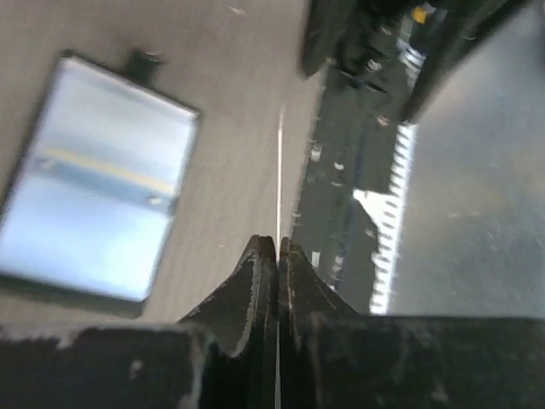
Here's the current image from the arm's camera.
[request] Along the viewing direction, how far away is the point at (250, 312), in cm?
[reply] About 8.3 cm
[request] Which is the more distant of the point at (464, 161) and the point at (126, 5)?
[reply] The point at (464, 161)
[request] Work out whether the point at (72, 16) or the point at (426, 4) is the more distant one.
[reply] The point at (426, 4)
